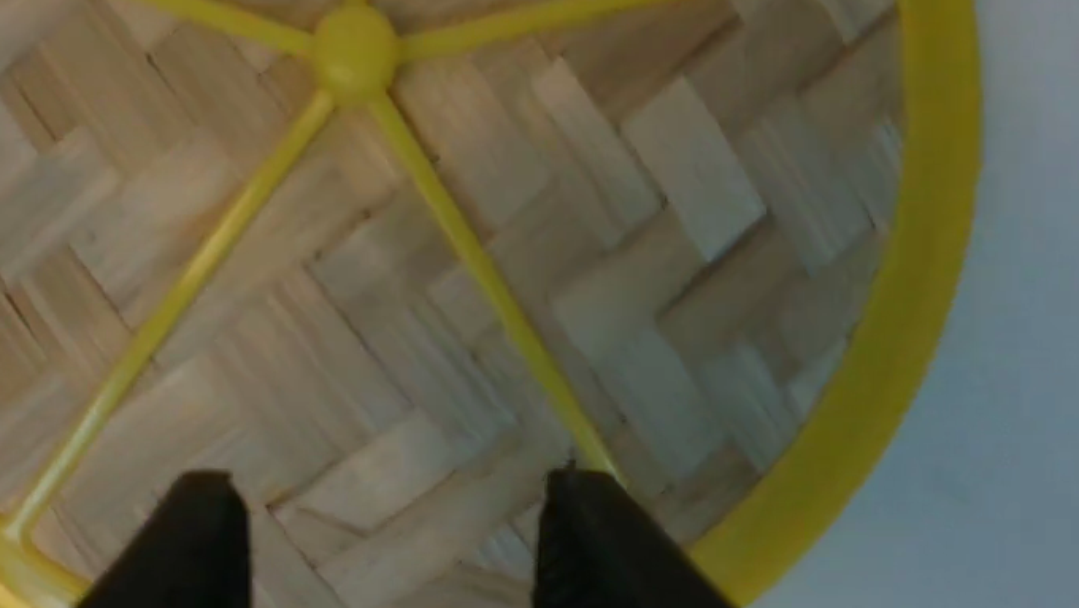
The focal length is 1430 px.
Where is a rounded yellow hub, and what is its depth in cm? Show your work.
Pixel: (356, 48)
Edges: (357, 7), (357, 103)
Span in the image = 103 - 7 = 96 px
Physical span ~ 1.6 cm
Distance from the camera = focal length * physical span / span in the image = 1430 * 1.6 / 96 = 23.8 cm
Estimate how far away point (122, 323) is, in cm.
24.5
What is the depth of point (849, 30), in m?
0.26
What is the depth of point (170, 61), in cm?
24.4
